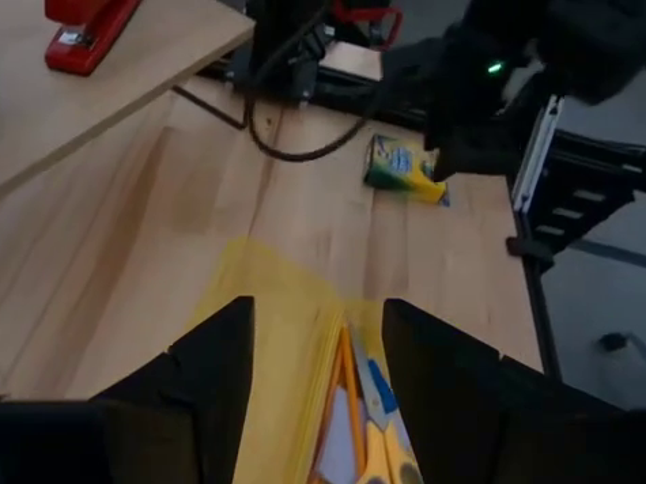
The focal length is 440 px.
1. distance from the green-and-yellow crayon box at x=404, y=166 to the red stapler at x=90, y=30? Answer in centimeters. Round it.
39 centimeters
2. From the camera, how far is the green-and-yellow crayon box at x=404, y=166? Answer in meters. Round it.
0.59 meters
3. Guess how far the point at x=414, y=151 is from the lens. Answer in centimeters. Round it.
61 centimeters
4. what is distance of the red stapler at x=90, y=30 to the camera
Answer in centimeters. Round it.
37 centimeters
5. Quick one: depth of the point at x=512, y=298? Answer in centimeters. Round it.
53 centimeters
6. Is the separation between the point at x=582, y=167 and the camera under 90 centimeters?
yes
